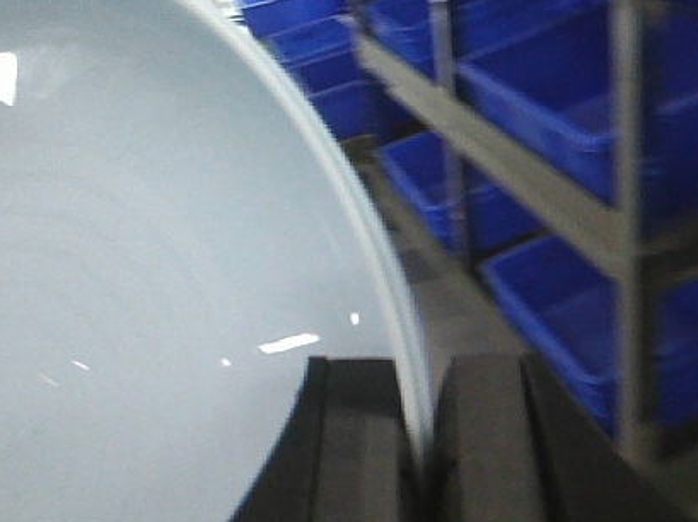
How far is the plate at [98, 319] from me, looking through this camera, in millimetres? 176
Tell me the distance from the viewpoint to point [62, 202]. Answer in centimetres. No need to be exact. 18
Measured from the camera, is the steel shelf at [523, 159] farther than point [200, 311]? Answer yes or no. Yes.
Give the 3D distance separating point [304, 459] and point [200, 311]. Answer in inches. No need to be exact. 3
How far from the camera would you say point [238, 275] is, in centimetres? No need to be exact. 17
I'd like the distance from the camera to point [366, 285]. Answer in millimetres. 147
